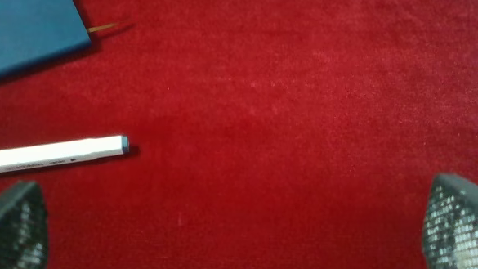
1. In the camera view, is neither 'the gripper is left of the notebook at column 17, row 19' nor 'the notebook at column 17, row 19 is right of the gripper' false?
no
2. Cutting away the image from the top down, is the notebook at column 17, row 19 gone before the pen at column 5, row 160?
yes
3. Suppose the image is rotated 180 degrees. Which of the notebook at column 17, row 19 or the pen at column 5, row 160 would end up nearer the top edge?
the pen
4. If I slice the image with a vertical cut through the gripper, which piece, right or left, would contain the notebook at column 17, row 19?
left
